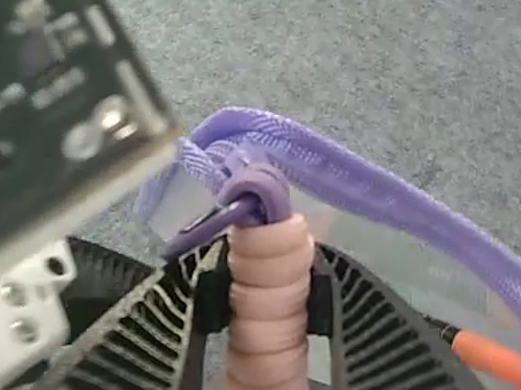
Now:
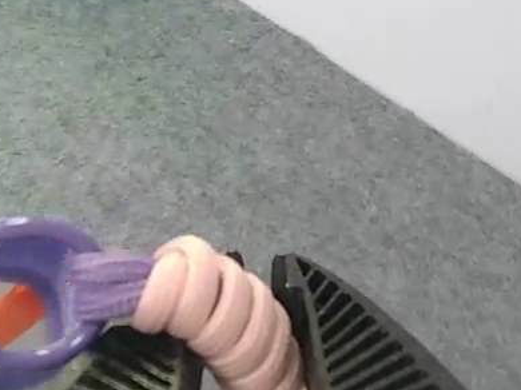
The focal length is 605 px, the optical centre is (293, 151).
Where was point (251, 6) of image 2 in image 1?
out of view
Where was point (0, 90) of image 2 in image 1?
out of view
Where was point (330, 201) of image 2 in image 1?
[498, 100]
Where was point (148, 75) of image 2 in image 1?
out of view
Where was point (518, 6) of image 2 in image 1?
out of view
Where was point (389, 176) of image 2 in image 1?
out of view
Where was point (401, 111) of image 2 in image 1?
out of view
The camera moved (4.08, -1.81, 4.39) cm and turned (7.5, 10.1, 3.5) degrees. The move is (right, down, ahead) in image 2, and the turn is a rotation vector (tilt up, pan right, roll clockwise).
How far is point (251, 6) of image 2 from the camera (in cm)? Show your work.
In image 1: out of view, so can't triangulate
Depth by eye ≈ 52.3 cm
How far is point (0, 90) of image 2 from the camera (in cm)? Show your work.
In image 1: out of view, so can't triangulate
Depth by eye ≈ 42.6 cm
